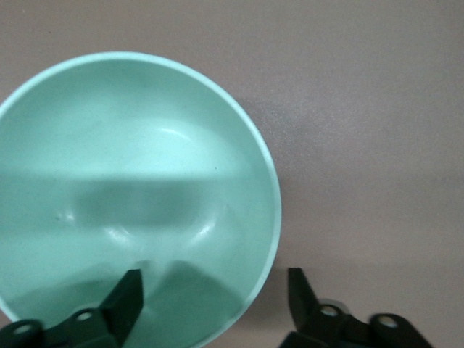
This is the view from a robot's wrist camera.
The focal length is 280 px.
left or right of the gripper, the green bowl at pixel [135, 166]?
Left.
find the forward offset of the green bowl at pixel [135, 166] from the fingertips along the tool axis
0.007 meters.
